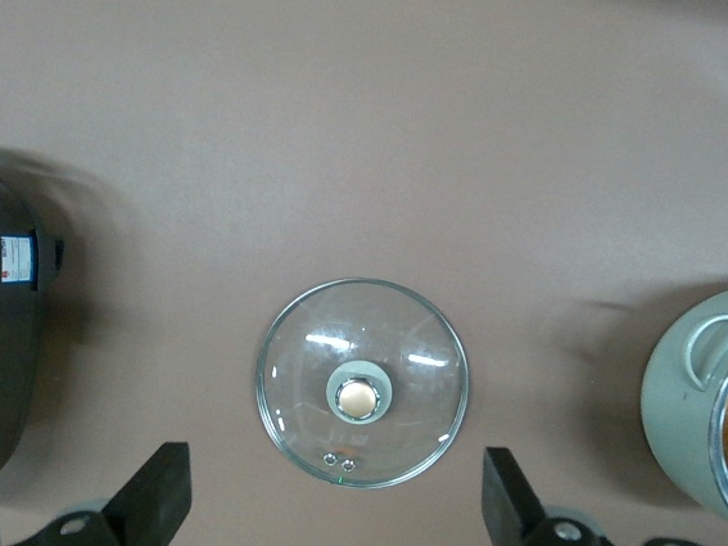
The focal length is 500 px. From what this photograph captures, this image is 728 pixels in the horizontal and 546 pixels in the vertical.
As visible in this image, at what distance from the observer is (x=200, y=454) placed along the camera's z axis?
0.578 metres

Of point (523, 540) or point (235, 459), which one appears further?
point (235, 459)

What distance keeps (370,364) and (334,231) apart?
0.499ft

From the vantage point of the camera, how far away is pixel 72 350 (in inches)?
22.94

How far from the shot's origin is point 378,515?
56.9 cm

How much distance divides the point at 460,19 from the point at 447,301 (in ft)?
1.016

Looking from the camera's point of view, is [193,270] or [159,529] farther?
[193,270]

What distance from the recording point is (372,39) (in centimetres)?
55.5

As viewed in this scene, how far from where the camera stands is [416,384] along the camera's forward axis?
0.561m

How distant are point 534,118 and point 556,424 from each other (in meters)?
0.342

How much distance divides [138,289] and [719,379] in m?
0.592

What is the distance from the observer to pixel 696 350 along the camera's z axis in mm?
446

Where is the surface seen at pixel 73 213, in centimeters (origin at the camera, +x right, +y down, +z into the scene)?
(-33.6, -6.8, 57.8)

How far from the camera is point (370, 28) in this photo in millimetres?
555

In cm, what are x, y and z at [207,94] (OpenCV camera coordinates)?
(-17.7, -20.1, 56.6)

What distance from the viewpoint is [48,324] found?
22.96 inches

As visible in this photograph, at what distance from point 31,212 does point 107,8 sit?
248 millimetres

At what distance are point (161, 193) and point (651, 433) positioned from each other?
0.597m

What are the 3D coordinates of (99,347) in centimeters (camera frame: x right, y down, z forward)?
(-31.0, 8.8, 58.1)

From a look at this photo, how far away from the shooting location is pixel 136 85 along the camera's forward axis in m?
0.570

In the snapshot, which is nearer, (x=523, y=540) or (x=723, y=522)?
(x=523, y=540)
